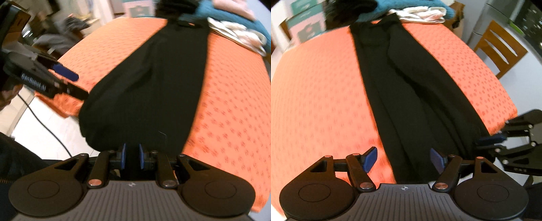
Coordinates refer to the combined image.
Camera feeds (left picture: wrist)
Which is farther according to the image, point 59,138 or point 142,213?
point 59,138

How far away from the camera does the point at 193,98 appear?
215 mm

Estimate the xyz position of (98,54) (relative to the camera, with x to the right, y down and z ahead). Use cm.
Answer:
(-11.1, -20.3, 37.8)

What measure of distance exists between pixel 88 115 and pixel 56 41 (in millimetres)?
540

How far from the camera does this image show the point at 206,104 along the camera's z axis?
22.0 centimetres

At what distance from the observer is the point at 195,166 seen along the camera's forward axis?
0.07 metres

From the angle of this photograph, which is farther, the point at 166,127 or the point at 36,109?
the point at 36,109

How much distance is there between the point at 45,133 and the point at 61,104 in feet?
4.24

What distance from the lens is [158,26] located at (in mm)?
432

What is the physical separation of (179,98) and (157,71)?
0.08 m

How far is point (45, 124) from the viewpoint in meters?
1.28

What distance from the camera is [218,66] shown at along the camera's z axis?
26.6 cm

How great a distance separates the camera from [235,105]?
0.20 m

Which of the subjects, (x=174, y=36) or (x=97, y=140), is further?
(x=174, y=36)

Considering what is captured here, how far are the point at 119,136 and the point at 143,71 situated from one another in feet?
0.49

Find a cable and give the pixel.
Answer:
(50,131)

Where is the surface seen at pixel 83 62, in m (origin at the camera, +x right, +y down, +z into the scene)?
(-0.164, -0.180, 0.377)

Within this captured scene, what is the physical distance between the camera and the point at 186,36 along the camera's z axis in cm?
30.2
